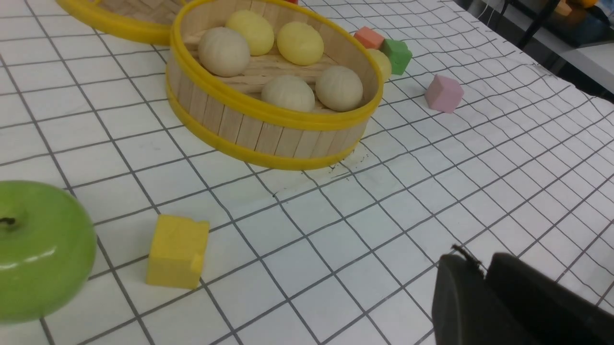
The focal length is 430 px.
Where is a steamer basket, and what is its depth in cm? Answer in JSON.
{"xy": [278, 138], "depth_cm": 38.5}
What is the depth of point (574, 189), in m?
0.567
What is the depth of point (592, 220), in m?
0.527
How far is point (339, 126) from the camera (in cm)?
39.7
